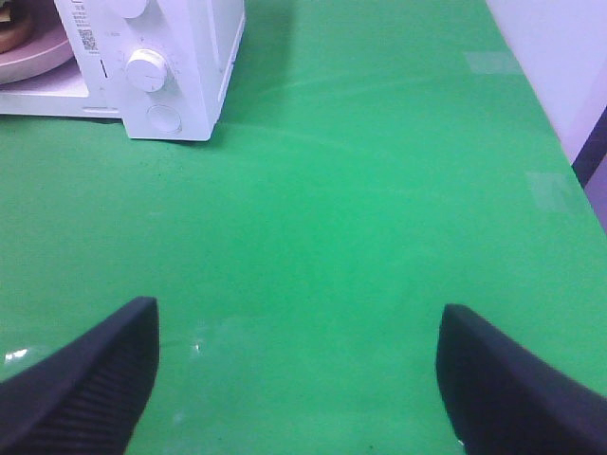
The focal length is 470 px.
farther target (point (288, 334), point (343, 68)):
Point (343, 68)
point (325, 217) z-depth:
47.6 cm
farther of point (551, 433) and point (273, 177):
Point (273, 177)
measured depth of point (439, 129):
57.0 cm
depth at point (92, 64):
45.5 cm
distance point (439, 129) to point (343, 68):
16.7 cm
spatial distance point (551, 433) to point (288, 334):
32.9 cm
